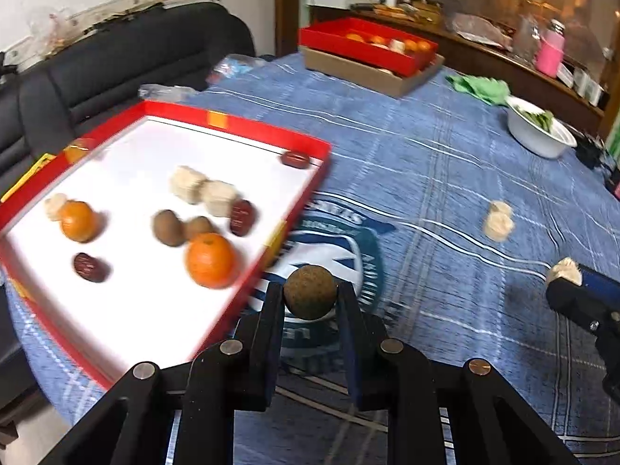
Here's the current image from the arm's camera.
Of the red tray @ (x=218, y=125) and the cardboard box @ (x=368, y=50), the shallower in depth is the red tray.
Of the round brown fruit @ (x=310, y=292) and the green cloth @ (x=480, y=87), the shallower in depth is the round brown fruit.
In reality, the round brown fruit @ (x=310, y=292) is 2.1 cm wide.
